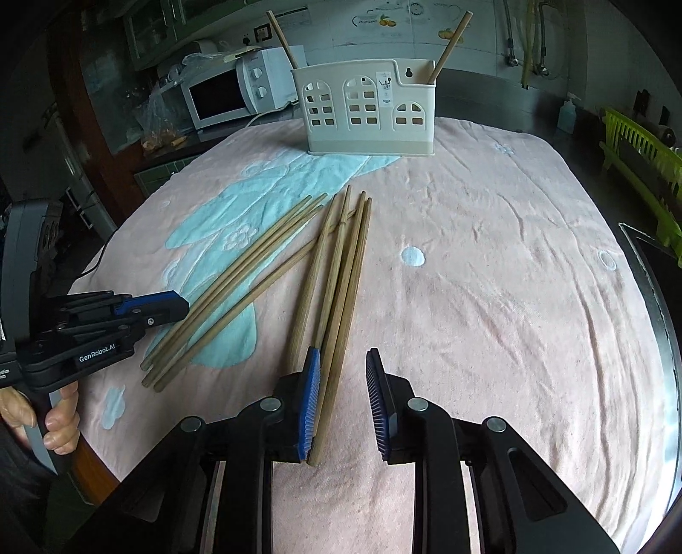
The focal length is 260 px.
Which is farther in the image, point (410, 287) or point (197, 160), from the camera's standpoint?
point (197, 160)

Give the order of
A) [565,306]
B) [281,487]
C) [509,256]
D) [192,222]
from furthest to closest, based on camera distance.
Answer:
[192,222] > [509,256] > [565,306] > [281,487]

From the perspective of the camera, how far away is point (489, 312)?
163 millimetres

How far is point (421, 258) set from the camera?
8.02 inches

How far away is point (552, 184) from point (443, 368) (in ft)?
1.095

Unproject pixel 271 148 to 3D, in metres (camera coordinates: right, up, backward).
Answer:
(-0.128, 0.264, -0.426)

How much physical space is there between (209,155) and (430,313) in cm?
57.8

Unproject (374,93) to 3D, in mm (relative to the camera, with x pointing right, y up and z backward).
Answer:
(45, 255, -268)

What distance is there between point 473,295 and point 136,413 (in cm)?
27.7

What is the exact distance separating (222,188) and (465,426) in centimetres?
39.6

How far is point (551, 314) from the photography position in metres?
0.151

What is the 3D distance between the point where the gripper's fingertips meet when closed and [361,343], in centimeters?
3.9

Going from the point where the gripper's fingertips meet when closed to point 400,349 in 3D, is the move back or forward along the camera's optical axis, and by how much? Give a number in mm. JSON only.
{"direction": "forward", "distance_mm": 29}

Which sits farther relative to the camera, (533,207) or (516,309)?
(533,207)

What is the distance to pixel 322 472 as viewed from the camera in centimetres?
11.7

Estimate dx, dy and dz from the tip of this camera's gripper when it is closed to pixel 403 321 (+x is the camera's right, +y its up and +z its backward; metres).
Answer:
(0.041, 0.015, -0.041)

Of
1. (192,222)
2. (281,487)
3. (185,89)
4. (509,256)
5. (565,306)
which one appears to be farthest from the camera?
(185,89)

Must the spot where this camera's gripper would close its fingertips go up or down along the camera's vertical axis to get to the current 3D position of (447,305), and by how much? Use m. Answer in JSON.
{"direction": "up", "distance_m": 0.026}

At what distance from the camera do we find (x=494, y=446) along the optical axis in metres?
0.055

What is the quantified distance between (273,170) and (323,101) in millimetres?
126

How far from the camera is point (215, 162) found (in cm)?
44.1

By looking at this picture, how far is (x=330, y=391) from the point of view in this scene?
0.148 meters

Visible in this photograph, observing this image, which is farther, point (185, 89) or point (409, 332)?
point (185, 89)

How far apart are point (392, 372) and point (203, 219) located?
0.288 m

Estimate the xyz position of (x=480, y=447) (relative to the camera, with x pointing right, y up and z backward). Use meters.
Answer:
(0.043, -0.048, -0.061)

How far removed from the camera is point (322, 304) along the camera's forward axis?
19.0cm

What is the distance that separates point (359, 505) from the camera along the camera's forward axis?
0.103m
